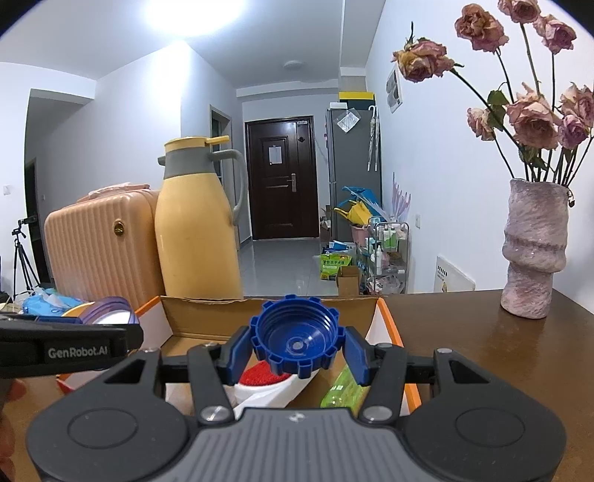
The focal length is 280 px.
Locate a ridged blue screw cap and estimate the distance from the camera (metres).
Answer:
(295, 339), 0.148 metres

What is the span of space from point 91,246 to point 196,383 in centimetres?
49.9

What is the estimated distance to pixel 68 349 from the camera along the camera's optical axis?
95 mm

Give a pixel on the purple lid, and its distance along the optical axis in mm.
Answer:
[111, 310], 195 mm

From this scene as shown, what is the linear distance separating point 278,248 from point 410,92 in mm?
3146

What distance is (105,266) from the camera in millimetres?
420

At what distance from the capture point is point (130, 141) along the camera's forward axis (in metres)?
2.373

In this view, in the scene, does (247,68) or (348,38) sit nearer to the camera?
(348,38)

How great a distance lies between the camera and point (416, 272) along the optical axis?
1.737 meters

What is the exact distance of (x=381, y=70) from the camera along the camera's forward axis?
2.041m

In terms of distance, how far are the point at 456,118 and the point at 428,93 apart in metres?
0.366

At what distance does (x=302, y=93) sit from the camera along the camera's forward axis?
3.945m

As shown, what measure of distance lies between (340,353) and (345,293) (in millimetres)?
1759

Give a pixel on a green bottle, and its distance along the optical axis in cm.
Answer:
(343, 389), 24.6 cm

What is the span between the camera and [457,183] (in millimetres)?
1058

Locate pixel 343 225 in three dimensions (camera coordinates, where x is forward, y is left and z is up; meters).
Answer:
(2.939, -0.492, 0.449)

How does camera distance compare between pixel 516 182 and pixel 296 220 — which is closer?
pixel 516 182

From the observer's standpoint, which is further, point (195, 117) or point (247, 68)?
point (247, 68)

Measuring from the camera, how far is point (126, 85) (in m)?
2.176

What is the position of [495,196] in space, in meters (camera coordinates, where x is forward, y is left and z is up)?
(0.768, -0.694, 0.251)
